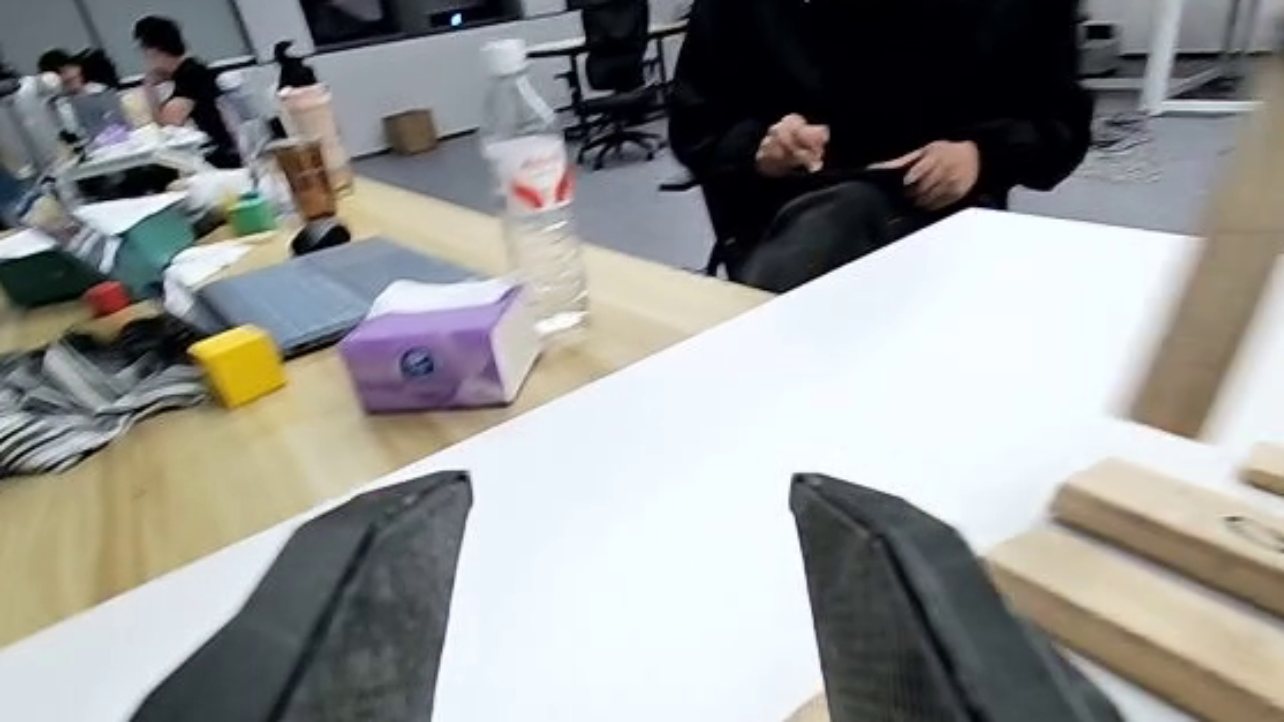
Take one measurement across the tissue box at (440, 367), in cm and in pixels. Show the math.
True size ~ 6.9 cm
Opposite edges: (436, 310), (444, 406)
Size in pixels = sqrt((444 - 436)**2 + (406 - 310)**2) = 96 px
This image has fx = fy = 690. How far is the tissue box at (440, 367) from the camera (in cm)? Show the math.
Distance from the camera = focal length * true size / size in pixels = 690 * 6.9 / 96 = 49.6 cm
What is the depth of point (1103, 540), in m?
0.294
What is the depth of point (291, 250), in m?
0.955
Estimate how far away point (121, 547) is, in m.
0.417
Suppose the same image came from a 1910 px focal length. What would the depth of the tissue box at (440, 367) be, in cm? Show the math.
Distance from the camera = focal length * true size / size in pixels = 1910 * 6.9 / 96 = 137.3 cm
